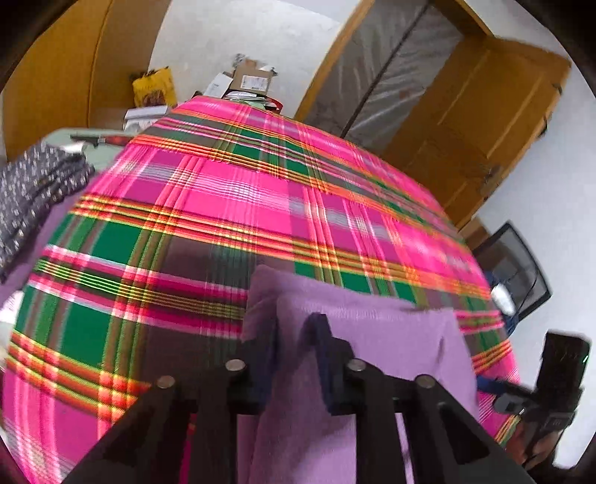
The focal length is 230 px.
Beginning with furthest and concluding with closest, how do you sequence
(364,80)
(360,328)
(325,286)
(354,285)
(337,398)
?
(364,80), (354,285), (325,286), (360,328), (337,398)

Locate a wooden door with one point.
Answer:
[484, 112]

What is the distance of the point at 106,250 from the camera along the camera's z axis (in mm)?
130

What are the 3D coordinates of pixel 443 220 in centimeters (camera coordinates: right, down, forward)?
(40.6, -11.3, 52.7)

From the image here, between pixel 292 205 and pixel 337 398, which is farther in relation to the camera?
pixel 292 205

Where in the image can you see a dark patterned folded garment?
(34, 194)

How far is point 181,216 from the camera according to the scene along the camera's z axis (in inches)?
7.04

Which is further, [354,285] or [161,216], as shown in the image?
[354,285]

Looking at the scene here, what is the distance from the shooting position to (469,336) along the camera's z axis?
259mm

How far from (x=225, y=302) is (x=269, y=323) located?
0.188 ft

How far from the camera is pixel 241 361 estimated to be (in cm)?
7.8

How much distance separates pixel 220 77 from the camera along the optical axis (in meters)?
0.81

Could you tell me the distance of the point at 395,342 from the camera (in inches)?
5.32

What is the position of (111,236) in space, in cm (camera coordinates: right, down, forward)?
(-14.6, -2.0, 13.7)

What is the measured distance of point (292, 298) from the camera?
4.93 inches

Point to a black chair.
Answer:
(518, 272)

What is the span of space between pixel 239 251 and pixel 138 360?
0.12m

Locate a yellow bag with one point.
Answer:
[155, 88]

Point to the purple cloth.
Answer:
(373, 335)

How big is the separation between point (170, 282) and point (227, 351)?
0.204 feet

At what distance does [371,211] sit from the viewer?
33.0 cm

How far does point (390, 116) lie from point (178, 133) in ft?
5.70
